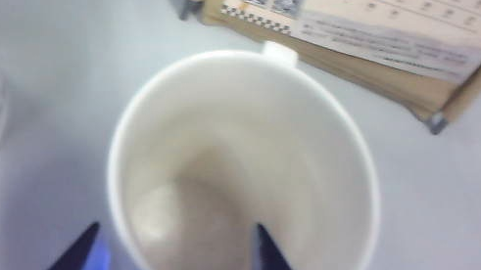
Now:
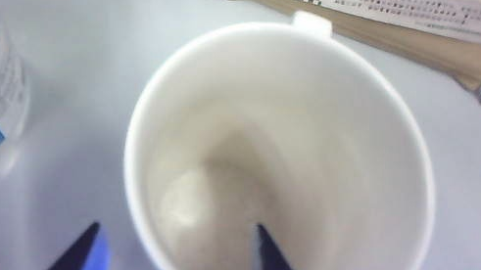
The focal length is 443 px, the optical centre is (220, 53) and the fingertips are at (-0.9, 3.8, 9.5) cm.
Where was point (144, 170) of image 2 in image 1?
[124, 183]
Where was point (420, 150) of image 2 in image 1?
[368, 169]
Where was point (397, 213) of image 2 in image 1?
[346, 225]
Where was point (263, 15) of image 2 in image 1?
[235, 41]
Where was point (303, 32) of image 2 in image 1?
[272, 61]
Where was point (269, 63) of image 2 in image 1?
[241, 87]
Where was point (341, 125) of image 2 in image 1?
[302, 147]
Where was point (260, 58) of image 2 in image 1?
[233, 82]
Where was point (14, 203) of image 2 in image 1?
out of view
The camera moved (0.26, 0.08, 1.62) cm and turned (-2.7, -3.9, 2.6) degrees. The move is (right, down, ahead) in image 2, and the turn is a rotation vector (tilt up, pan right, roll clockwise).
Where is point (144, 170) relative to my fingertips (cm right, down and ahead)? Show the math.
Match in image 1: (124, 183)
Lens distortion: small
With the camera's turn undone = (124, 183) rotated by (2.7, 3.9, -2.6) degrees = (162, 163)
Disparity in x = 162 − 144 = 18 px
Pixels from centre = 162 − 220 = -58 px
Depth = (focal length × move right − pixels from centre × move ahead) / disparity = (443 × 0.26 − (-58) × 1.62) / 18 = (115.18 − (-93.96)) / 18 = 209.14 / 18 = 11.6 cm
Right of the camera = (x − centre x) × depth / focal length = (144 − 220) × 11.6 / 443 = -2.0 cm
Down from the camera = (y − centre y) × depth / focal length = (170 − 53) × 11.6 / 443 = 3.1 cm
From the fingertips = (right, down, depth) − fingertips = (-2.0, 3.1, 11.6) − (-0.9, 3.8, 9.5) = (-1.1, -0.7, 2.1) cm
Between the fingers? no
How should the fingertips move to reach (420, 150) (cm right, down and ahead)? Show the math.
Match in image 1: (368, 169)
Lens distortion: small
With the camera's turn undone = (368, 169) rotated by (2.7, 3.9, -2.6) degrees = (405, 142)
Disparity in x = 405 − 420 = -15 px
Pixels from centre = 405 − 220 = 185 px
Depth = (focal length × move right − pixels from centre × move ahead) / disparity = (443 × 0.26 − 185 × 1.62) / (-15) = (115.18 − 299.7) / (-15) = -184.52 / (-15) = 12.3 cm
Right of the camera = (x − centre x) × depth / focal length = (420 − 220) × 12.3 / 443 = 5.6 cm
Down from the camera = (y − centre y) × depth / focal length = (150 − 53) × 12.3 / 443 = 2.7 cm
From the fingertips = (right, down, depth) − fingertips = (5.6, 2.7, 12.3) − (-0.9, 3.8, 9.5) = (6.5, -1.1, 2.8) cm
Between the fingers? no
